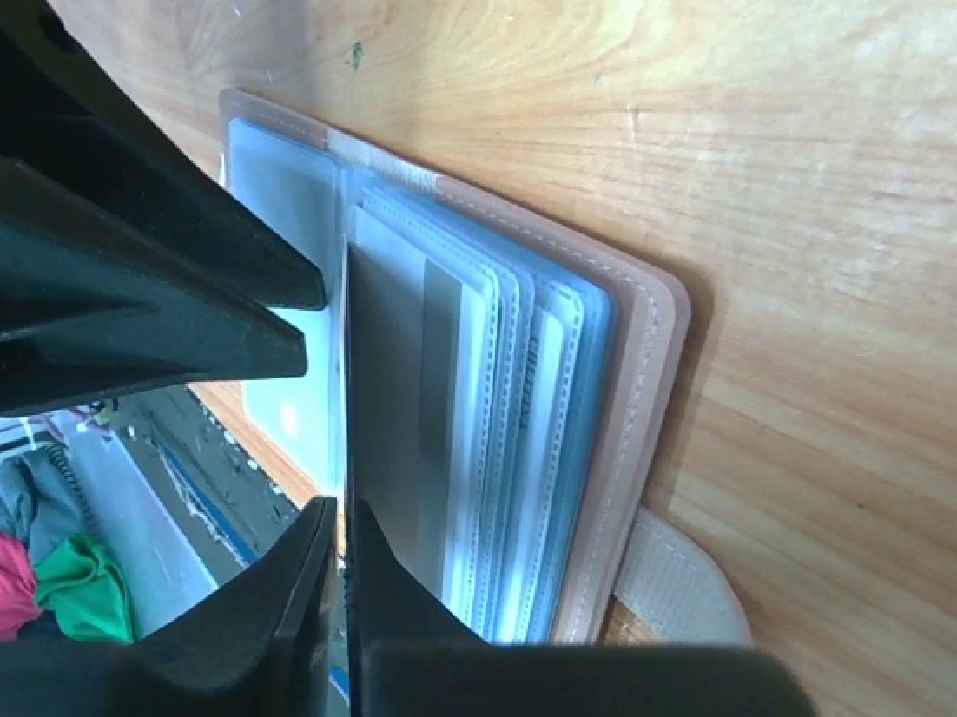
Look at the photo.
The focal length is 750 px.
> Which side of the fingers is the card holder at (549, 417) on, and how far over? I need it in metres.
right: 0.035
